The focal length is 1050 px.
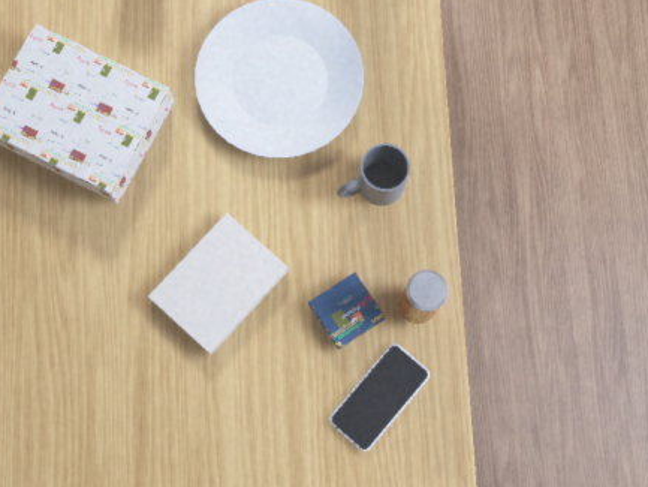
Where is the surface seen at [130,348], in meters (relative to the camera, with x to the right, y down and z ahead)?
(-0.264, 0.143, 1.436)

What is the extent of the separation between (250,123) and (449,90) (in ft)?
3.193

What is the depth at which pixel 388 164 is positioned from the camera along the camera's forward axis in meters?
1.489

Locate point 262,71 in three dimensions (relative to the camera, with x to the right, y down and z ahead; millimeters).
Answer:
(-89, -249, 1515)

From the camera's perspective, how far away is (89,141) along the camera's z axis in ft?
4.702

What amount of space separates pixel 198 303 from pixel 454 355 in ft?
1.171

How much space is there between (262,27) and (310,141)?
0.188 m

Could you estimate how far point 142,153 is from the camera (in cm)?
147.8

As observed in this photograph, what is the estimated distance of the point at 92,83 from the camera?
1.450 metres

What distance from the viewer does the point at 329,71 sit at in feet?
4.969

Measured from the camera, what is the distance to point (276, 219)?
147.5cm

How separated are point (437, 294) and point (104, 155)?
0.492 m

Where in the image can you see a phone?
(379, 397)

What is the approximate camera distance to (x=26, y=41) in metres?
1.462

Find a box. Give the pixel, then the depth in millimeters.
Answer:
(219, 283), 1432 millimeters

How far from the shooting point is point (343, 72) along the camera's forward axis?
4.947 ft
